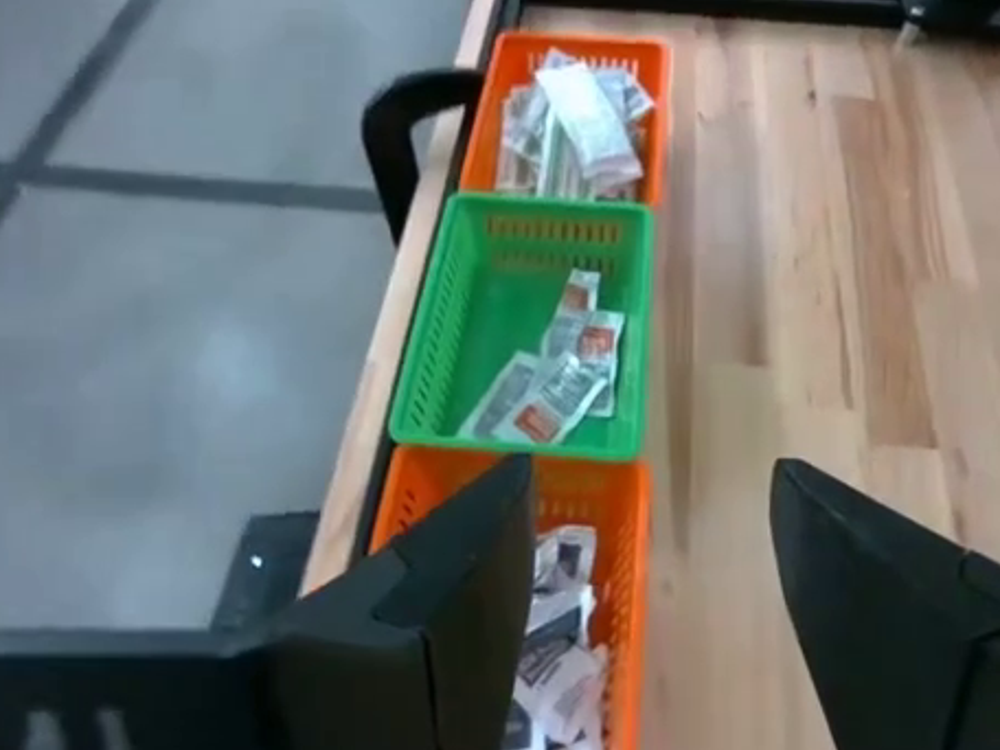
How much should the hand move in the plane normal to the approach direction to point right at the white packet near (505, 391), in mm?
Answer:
65 mm left, 83 mm down.
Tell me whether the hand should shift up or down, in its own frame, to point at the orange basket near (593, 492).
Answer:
Down.
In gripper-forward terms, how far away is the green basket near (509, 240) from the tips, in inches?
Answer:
About 12.4 in.
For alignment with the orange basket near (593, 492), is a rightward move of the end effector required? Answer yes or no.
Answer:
No.
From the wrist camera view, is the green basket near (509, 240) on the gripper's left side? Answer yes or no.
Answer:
Yes.
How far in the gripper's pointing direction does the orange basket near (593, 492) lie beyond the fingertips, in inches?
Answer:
About 7.7 in.
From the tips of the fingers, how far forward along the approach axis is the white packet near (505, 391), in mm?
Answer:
About 259 mm.
